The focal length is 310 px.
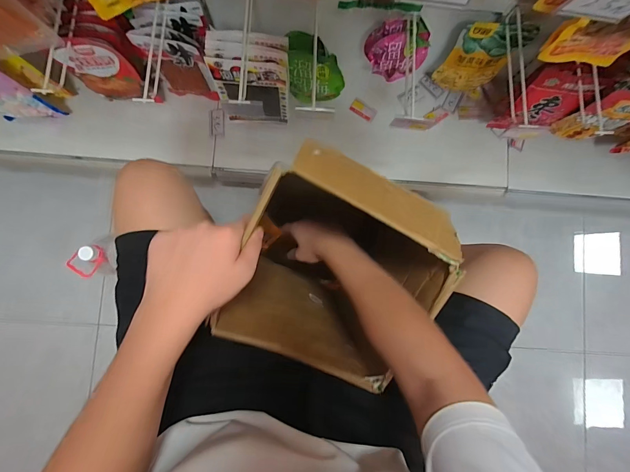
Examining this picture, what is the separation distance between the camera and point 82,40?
655 mm

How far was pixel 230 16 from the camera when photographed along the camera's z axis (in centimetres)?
80.5

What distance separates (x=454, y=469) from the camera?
0.814ft

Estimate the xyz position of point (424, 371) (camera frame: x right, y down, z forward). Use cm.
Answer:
(11.2, 13.8, 31.2)

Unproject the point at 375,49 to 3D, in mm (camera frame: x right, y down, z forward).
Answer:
(144, -440, 722)

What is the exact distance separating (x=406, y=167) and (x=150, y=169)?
2.900ft

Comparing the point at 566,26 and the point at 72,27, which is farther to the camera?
the point at 72,27

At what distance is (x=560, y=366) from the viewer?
104.0 cm

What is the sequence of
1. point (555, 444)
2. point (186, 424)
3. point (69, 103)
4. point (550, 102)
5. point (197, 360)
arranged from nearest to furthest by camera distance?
point (186, 424), point (197, 360), point (550, 102), point (69, 103), point (555, 444)

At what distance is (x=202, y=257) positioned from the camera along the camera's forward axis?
0.298m

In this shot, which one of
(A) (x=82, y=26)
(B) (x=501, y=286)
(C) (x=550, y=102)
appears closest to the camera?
(B) (x=501, y=286)

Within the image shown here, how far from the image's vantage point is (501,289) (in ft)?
1.594

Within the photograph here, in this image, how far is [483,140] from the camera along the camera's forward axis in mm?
957

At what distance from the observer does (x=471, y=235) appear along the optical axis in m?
1.124

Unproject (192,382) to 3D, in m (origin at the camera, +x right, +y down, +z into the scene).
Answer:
(-0.169, 0.203, 0.422)

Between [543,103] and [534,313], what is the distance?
2.364ft

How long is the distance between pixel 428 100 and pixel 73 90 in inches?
41.65

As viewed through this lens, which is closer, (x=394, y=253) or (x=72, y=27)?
(x=394, y=253)

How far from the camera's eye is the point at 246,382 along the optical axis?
46.6 centimetres

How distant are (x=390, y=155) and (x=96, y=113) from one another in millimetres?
976

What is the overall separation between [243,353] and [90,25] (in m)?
0.770

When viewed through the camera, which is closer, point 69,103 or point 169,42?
point 169,42

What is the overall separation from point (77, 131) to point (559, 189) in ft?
5.389
